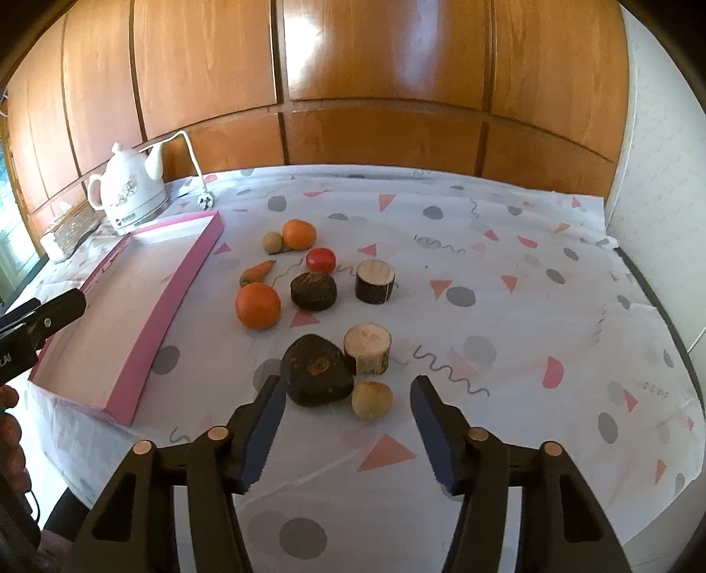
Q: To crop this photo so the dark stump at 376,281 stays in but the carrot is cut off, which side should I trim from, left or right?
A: left
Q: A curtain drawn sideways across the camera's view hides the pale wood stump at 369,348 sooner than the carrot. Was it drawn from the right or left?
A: right
